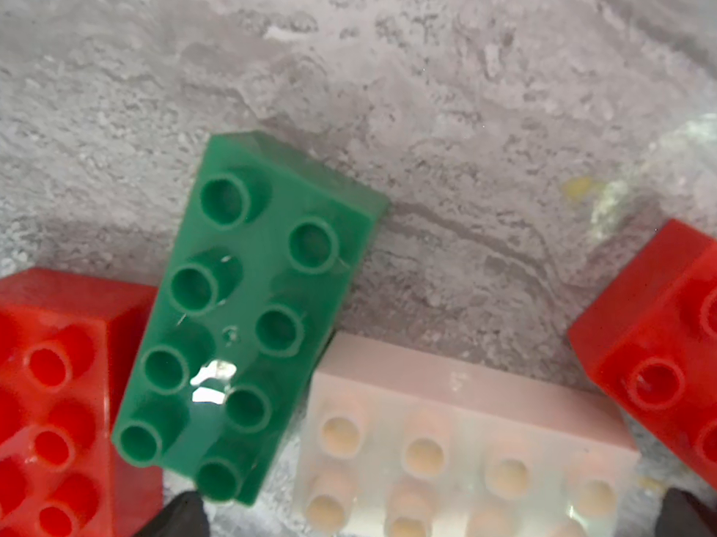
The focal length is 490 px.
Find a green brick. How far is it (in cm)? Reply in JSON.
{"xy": [250, 313], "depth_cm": 9.1}
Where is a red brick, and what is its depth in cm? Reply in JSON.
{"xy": [42, 416], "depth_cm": 9.9}
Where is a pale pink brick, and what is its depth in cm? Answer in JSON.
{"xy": [464, 456], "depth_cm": 9.5}
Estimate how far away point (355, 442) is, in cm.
9.3
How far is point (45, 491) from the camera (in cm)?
10.3
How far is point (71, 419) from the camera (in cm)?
9.7
